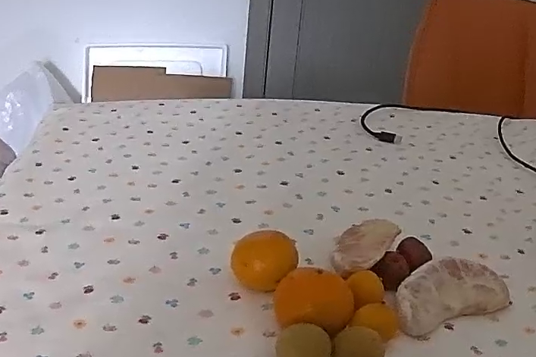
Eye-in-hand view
### To bring the dull-skinned yellow-green fruit at (359,349) to the round fruit at (262,256), is the motion to the right or to the left in the image?
left

### Compared with 10 mm, is the large orange at (318,297) narrower? (Y/N)
N

### Along the camera's axes, how far is it from the dull-skinned yellow-green fruit at (359,349) to the large orange at (318,297) in each of left/right, up/down and forward/back? Answer in mm. Use signs: + is right and up and forward.
-21, 26, 12

### From what you can see on screen, is the round fruit at (262,256) up or down from the dull-skinned yellow-green fruit at (359,349)?
up

